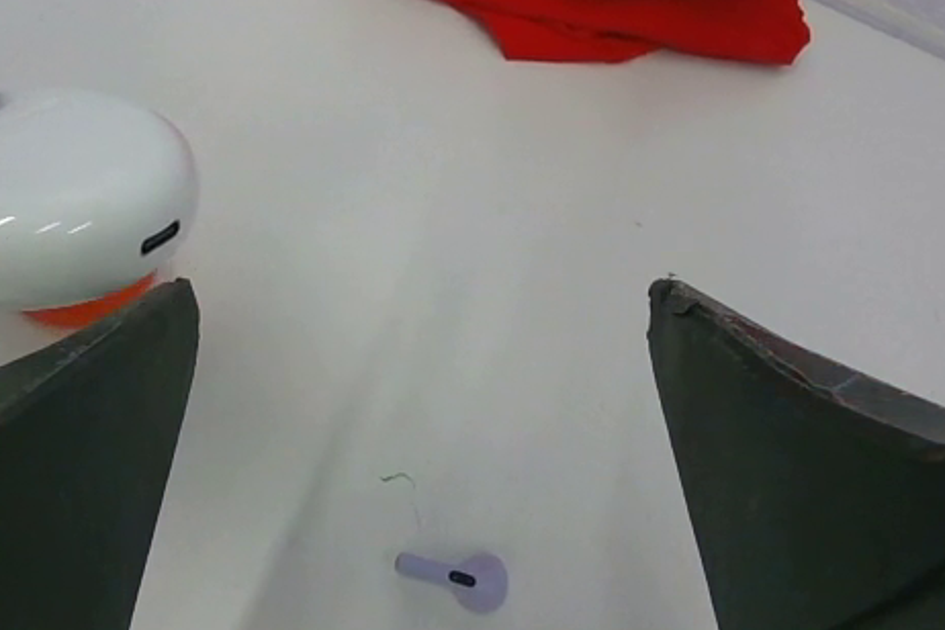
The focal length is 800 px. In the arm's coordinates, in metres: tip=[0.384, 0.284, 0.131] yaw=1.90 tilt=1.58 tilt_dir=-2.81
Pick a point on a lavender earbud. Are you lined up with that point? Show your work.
Lavender earbud: at (459, 577)
Where the gripper would land, going straight down: (323, 507)
Gap right in the picture ≈ 0.038 m
Gap up in the picture ≈ -0.021 m
Picture right, in the arm's axes = (cos(yaw), sin(yaw)) = (cos(1.90), sin(1.90)) = (-0.323, 0.946)
Picture up, in the arm's axes = (-sin(yaw), cos(yaw)) = (-0.946, -0.323)
Move = gap right · picture right + gap up · picture up = 0.038 · (-0.323, 0.946) + (-0.021) · (-0.946, -0.323) = (0.008, 0.043) m
New position = tip + move = (0.384, 0.284) + (0.008, 0.043) = (0.392, 0.327) m
Length of the move = √(0.008² + 0.043²) = 0.044 m
Lined up (within 0.02 m)? 0.044 ≥ 0.02, so no
